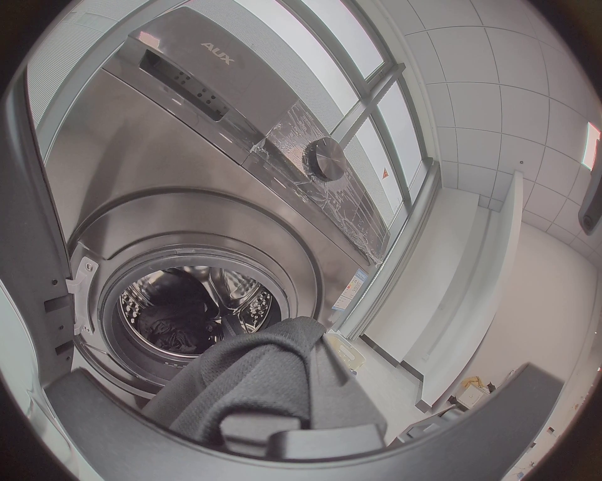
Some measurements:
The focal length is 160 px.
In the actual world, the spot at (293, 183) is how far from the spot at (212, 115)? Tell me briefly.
About 11.7cm apart.

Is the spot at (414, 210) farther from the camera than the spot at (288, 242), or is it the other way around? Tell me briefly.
The farther one is the spot at (414, 210).

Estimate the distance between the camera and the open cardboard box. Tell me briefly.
There isn't an open cardboard box in this view.

